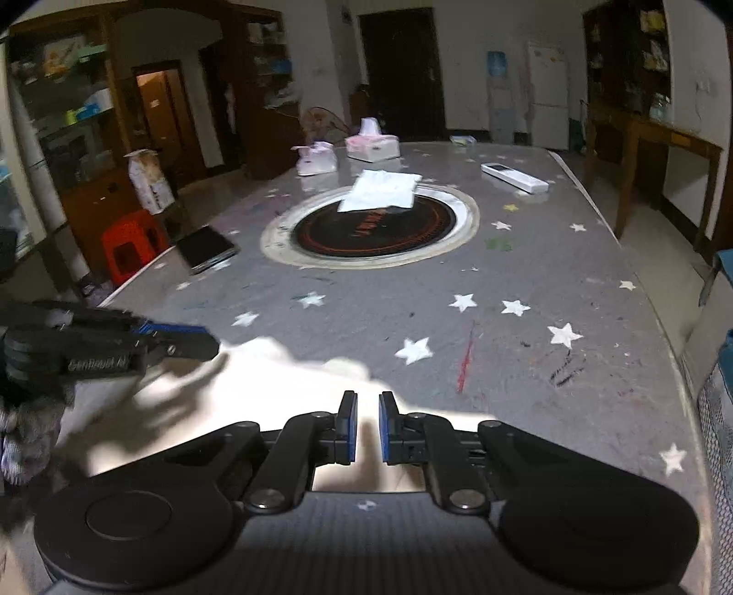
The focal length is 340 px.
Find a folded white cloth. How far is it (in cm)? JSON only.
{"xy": [383, 189], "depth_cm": 55.3}
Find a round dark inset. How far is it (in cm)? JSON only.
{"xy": [370, 229], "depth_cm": 45.1}
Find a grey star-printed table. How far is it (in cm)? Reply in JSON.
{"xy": [526, 256], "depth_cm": 34.2}
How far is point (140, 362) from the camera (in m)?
0.15
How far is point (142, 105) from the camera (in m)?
3.18
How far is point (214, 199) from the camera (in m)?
3.31
